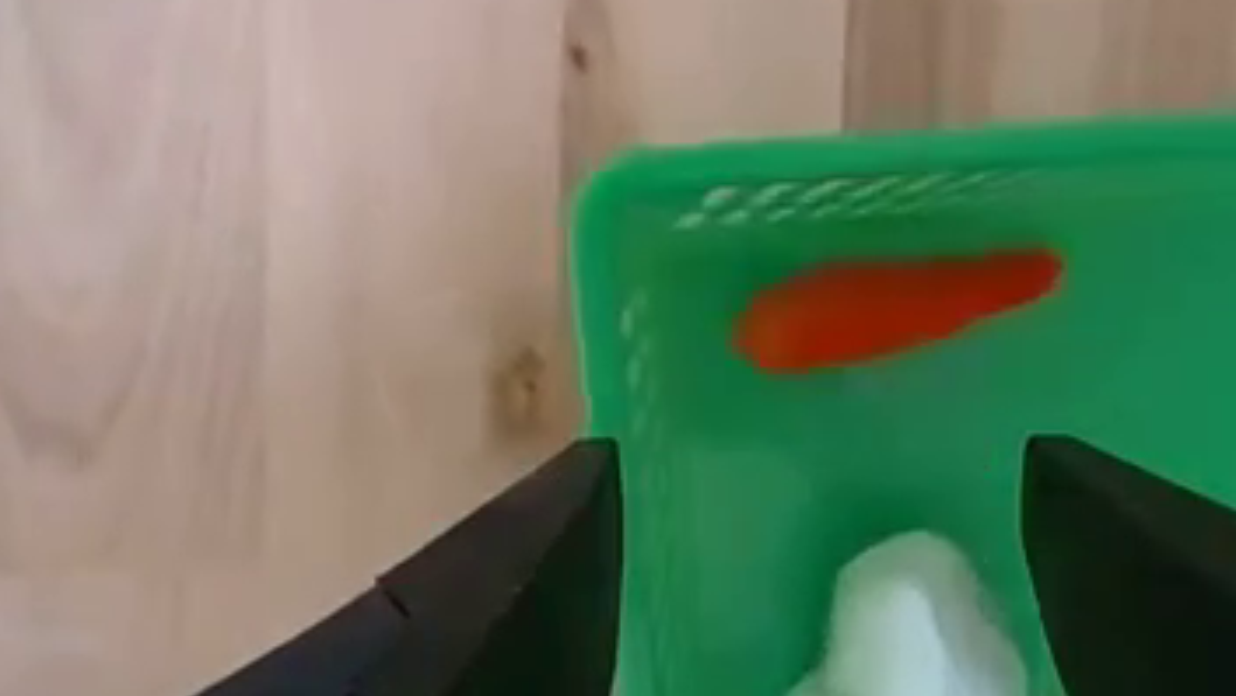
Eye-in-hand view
Tell me how wide the orange stick at 849,313 is. In millimetres, please.
14

The orange stick at 849,313 — how long is it? In millimetres, please.
57

